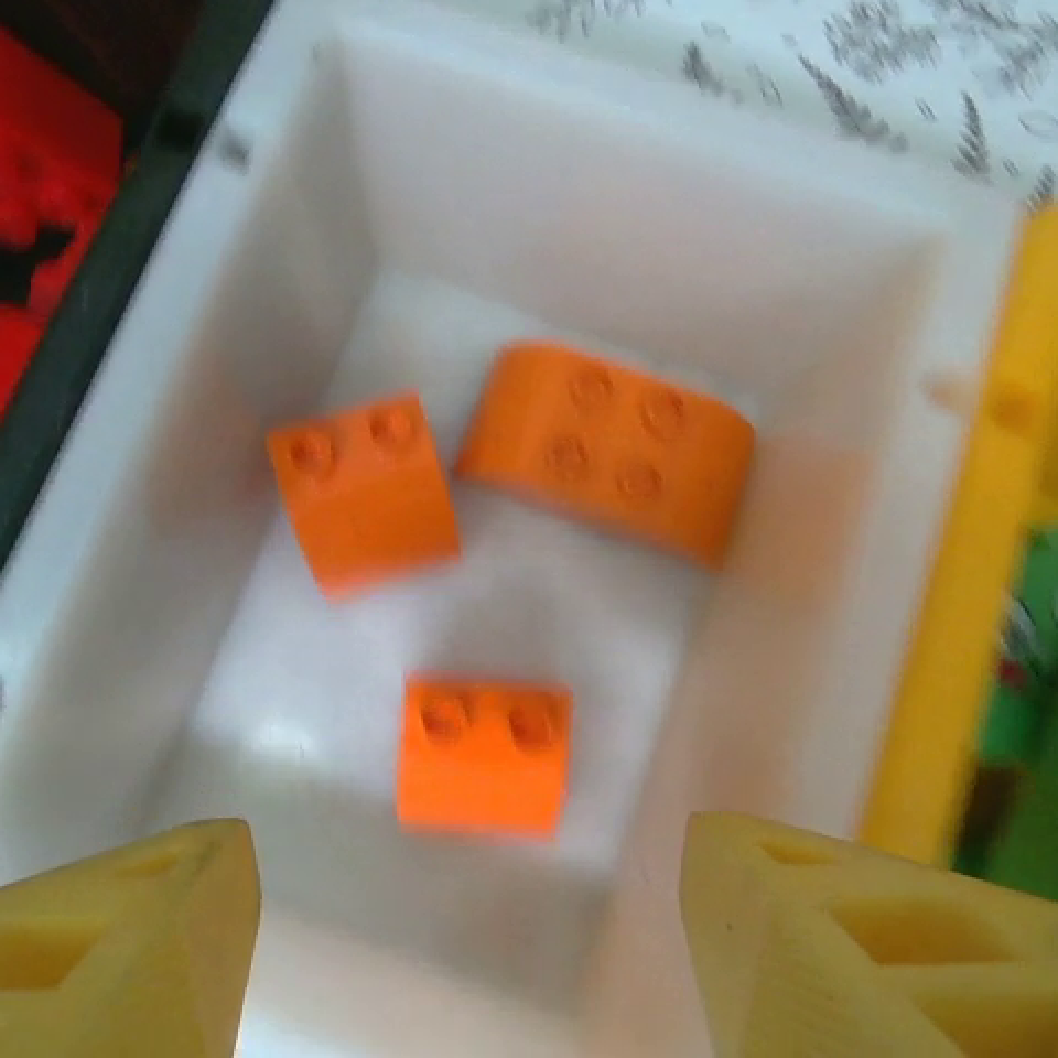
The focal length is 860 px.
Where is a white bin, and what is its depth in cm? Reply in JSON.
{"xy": [422, 188], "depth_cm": 16.8}
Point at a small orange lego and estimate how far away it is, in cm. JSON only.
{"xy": [638, 452], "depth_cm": 17.9}
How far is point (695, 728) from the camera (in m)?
0.165
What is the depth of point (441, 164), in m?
0.158
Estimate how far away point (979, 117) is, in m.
0.219
